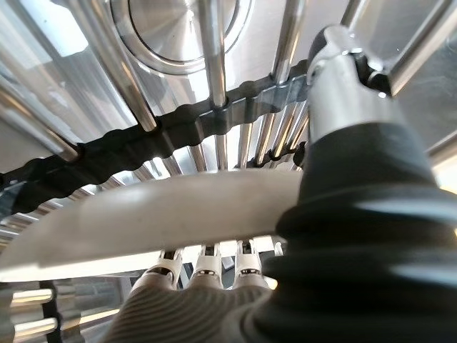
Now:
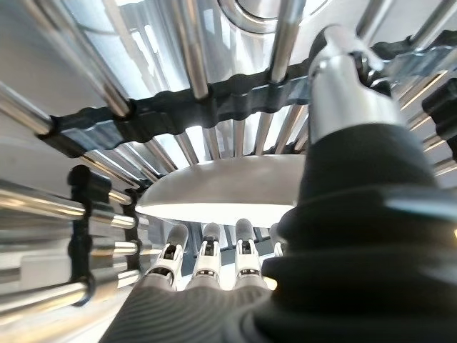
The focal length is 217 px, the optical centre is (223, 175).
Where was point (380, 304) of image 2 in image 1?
on the gripper
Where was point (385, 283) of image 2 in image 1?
on the gripper
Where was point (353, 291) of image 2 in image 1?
on the gripper
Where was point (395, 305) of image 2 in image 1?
on the gripper
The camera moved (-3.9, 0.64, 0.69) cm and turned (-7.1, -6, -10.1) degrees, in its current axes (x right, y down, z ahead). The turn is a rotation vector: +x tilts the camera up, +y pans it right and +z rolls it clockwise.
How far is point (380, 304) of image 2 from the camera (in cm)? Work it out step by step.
Same point in image 1: it moves with the camera, so can't triangulate
Depth by eye ≈ 4.1 cm
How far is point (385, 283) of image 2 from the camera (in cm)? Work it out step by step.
Same point in image 1: it moves with the camera, so can't triangulate
Depth by eye ≈ 4.1 cm
